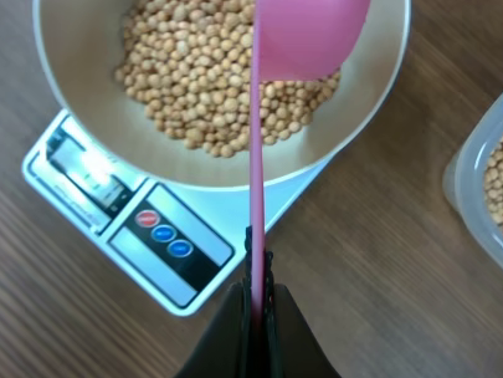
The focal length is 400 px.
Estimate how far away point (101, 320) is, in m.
0.275
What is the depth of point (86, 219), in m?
0.262
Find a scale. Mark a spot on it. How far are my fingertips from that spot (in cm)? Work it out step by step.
Where the fingertips would meet: at (258, 304), depth: about 9.5 cm
Scale: at (165, 226), depth: about 25.7 cm
Forward = object depth - fingertip depth = 25.7 - 9.5 = 16.2 cm
Right of the fingertips: about -5.9 cm
Down from the fingertips: about 1.0 cm
Straight-line distance = sqrt(forward^2 + right^2 + down^2) = sqrt(16.2^2 + (-5.9)^2 + 1.0^2) = 17.3 cm
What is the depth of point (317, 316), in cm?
27.3
